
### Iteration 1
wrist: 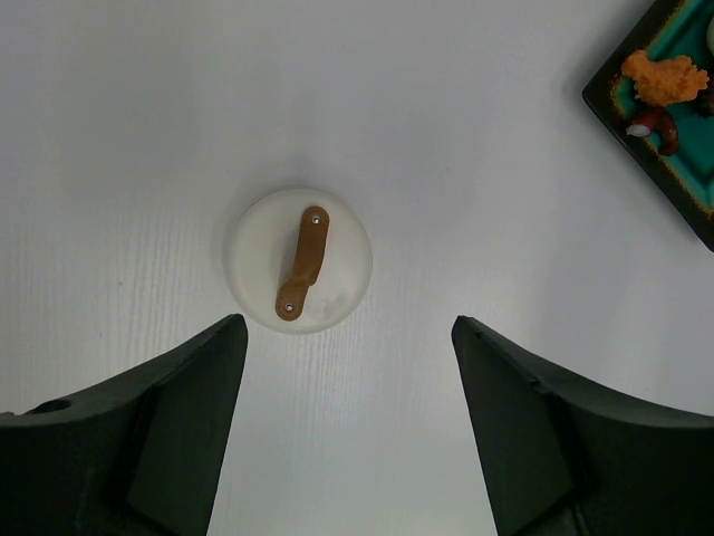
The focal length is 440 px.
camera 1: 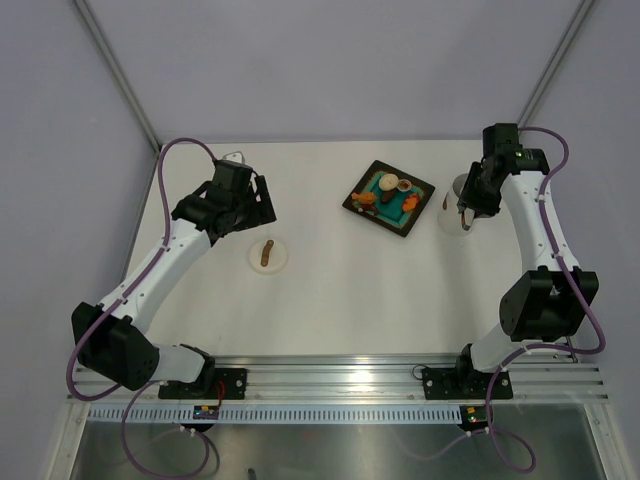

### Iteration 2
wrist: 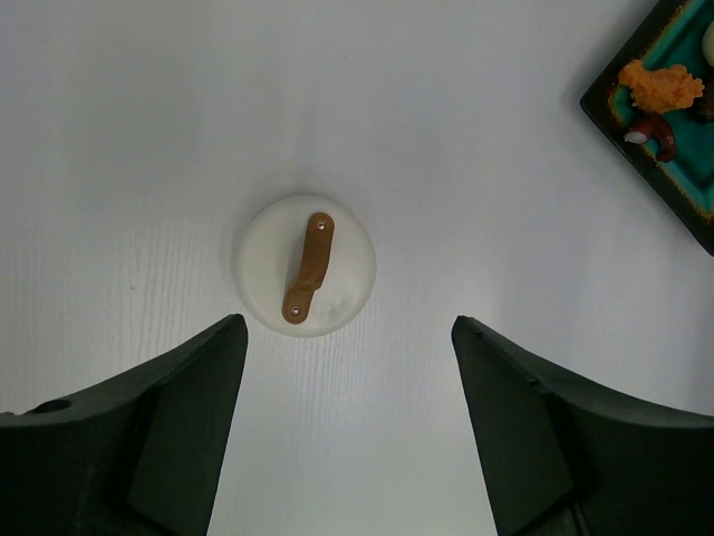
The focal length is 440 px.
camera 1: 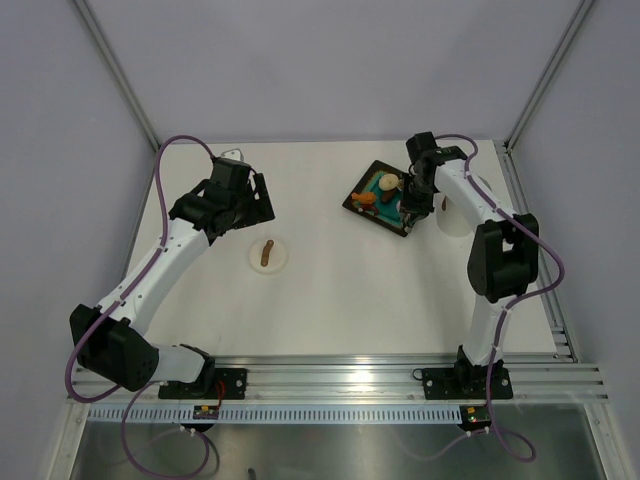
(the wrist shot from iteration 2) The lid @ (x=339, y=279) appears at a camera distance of 33cm.
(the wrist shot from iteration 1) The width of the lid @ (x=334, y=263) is 10cm.
